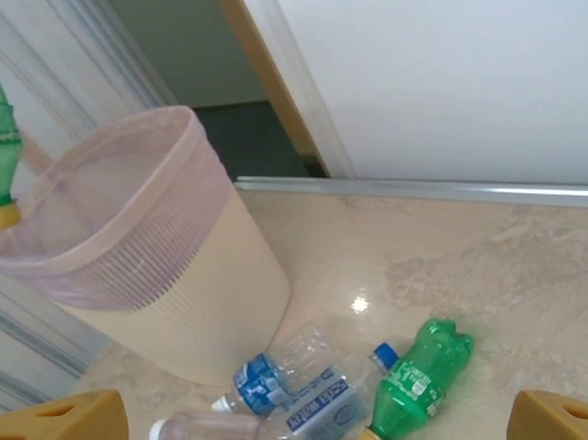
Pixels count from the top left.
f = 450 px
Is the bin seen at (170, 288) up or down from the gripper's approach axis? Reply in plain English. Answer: In the gripper's own frame, pointing straight at the bin seen at (170, 288) requires the gripper to move down.
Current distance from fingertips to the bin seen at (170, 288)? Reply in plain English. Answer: The Euclidean distance from the gripper fingertips to the bin seen at (170, 288) is 41.1 centimeters.
